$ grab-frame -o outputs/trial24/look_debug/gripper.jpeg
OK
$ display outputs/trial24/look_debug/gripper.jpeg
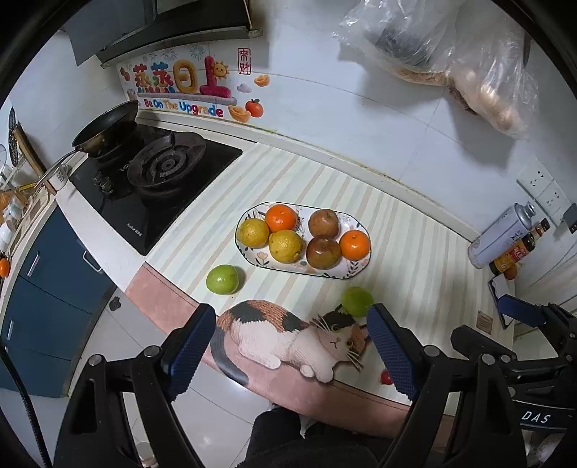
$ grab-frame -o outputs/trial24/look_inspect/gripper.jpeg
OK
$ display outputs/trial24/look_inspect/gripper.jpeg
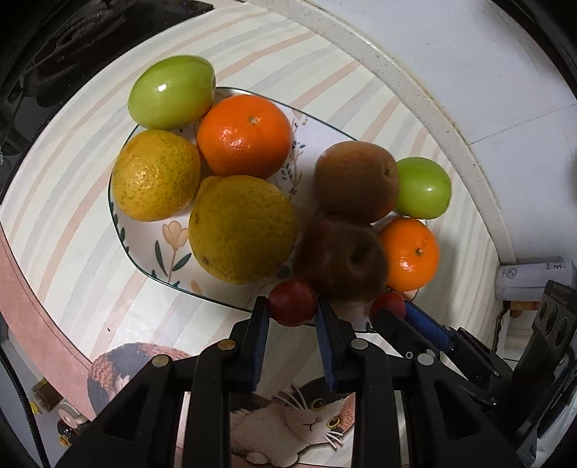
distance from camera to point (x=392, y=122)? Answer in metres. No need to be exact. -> 0.24
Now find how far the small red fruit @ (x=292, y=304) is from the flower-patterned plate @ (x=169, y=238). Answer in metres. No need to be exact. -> 0.10
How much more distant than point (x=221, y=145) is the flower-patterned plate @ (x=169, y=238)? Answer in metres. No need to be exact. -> 0.02
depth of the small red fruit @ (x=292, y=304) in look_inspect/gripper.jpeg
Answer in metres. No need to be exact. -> 0.11
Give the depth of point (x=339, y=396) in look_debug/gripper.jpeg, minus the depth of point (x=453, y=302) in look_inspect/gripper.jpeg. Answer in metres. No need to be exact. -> 0.07
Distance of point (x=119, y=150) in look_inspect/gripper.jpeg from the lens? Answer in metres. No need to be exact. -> 0.14
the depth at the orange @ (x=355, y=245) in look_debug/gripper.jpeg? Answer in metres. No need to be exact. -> 0.41
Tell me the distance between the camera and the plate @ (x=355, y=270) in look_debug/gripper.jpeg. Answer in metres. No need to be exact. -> 0.42
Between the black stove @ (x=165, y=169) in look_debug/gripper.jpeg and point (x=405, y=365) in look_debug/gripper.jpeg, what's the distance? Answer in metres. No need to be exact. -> 0.67
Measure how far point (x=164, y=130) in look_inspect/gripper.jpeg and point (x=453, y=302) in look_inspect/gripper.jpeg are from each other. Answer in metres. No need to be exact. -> 0.38
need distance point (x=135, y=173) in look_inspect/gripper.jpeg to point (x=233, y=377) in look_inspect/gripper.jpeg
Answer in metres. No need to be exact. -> 0.11
